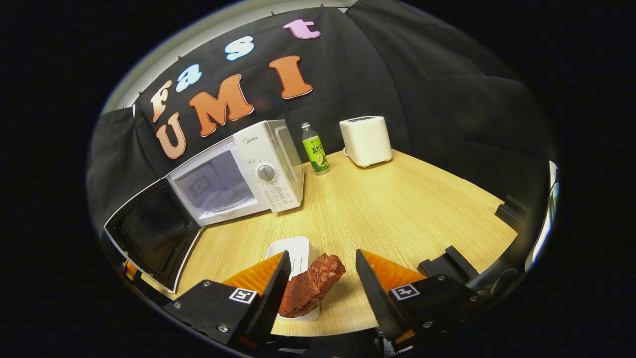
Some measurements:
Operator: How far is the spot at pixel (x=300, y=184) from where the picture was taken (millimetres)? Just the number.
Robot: 472
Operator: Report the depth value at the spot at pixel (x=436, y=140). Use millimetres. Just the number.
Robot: 610
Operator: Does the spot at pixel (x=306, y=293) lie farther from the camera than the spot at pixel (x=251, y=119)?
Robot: no
